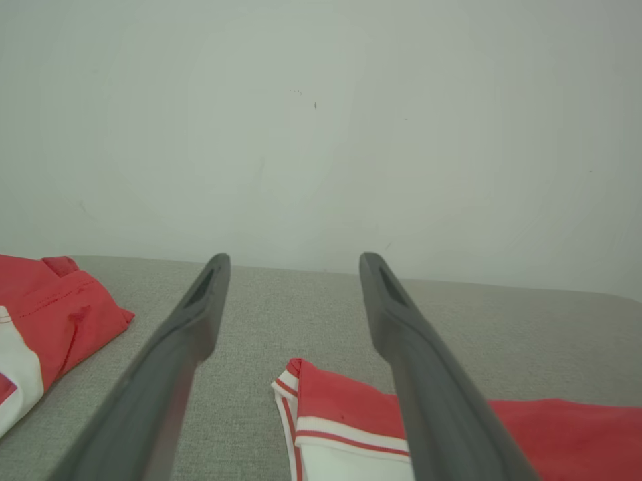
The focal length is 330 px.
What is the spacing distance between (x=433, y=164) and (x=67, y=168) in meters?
0.683

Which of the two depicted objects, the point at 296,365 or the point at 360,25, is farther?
the point at 360,25

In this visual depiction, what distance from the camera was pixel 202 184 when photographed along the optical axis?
590 millimetres

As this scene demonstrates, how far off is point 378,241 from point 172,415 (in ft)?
2.069

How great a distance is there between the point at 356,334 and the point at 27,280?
13.16 inches

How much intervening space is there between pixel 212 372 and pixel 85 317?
126 mm

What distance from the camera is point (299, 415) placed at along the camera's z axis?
0.219 m

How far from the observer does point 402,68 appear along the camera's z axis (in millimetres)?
583

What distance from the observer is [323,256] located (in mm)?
668

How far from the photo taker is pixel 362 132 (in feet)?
1.987

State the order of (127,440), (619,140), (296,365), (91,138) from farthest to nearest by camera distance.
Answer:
1. (619,140)
2. (91,138)
3. (296,365)
4. (127,440)

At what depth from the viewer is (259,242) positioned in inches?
25.20

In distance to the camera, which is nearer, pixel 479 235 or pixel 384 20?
pixel 384 20

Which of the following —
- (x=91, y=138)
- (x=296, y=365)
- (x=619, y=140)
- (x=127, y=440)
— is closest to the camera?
(x=127, y=440)

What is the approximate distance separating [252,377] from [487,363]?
9.35 inches

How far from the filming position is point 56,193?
55.5cm

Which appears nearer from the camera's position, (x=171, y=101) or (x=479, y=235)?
(x=171, y=101)

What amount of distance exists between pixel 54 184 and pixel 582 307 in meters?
0.921

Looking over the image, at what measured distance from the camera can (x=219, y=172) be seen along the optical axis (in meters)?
0.588

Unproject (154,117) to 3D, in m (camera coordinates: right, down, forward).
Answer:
(-0.290, -0.216, 0.545)

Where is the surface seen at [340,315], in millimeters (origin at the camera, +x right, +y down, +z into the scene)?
(23, 88, 375)

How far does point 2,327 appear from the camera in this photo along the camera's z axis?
0.772 feet

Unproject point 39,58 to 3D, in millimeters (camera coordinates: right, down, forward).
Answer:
(-467, -307, 490)
